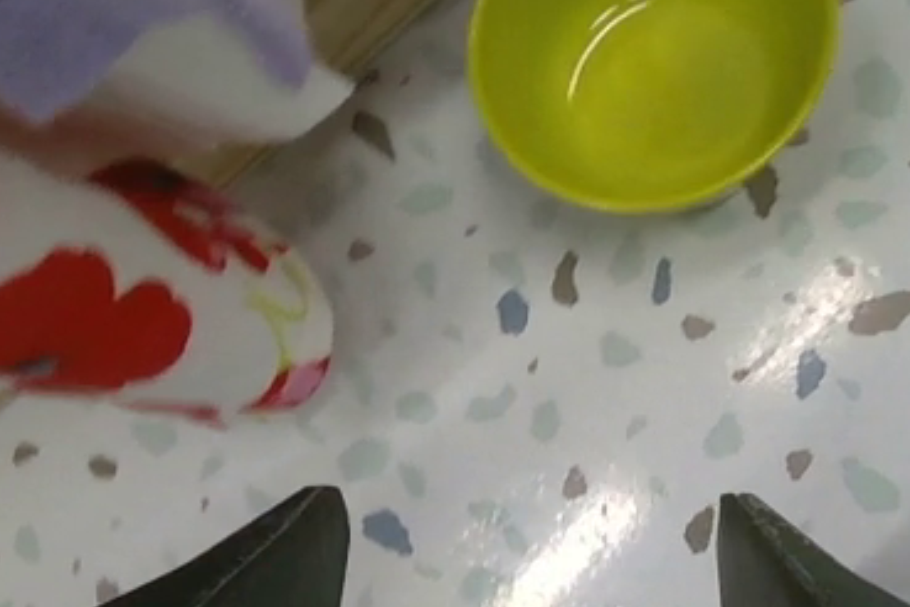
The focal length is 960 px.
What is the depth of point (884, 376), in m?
0.307
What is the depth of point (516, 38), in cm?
31.7
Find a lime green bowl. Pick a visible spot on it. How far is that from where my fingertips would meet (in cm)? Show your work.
Where the fingertips would meet: at (529, 512), depth ≈ 14.8 cm
Lime green bowl: at (652, 35), depth ≈ 33.3 cm
Ahead = object depth − fingertip depth = 33.3 − 14.8 = 18.5 cm
Right of the fingertips ≈ 3.2 cm
Down from the fingertips ≈ -13.4 cm
Total distance = √(ahead² + right² + down²) = √(18.5² + 3.2² + (-13.4)²) = 23.1 cm
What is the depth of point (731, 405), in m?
0.317
